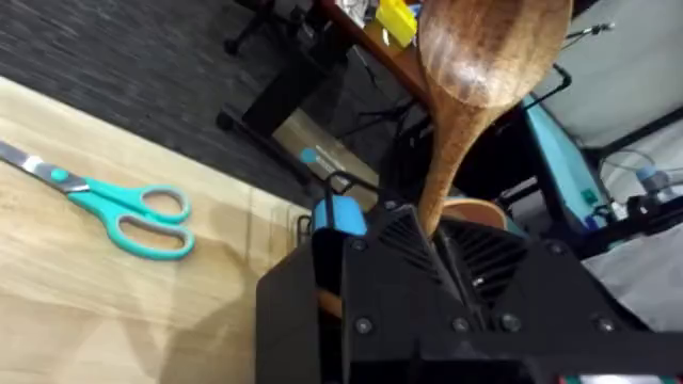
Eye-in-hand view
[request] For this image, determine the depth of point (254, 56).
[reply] It's 229 cm away.
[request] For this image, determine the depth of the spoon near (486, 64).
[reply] It's 17 cm away.
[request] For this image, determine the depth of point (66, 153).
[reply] It's 34 cm away.
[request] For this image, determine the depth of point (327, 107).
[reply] It's 253 cm away.
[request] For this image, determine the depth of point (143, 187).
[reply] It's 38 cm away.
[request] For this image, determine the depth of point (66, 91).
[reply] It's 139 cm away.
